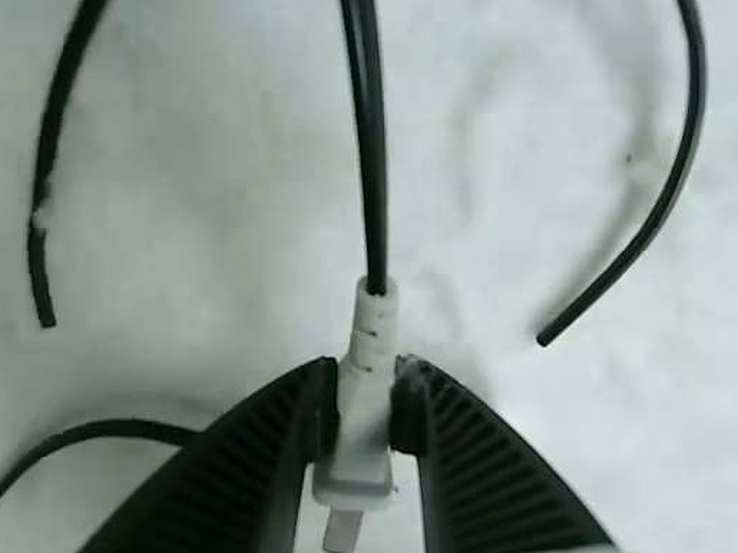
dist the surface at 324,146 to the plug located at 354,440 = 70mm
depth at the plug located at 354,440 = 129mm
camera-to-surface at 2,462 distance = 198mm
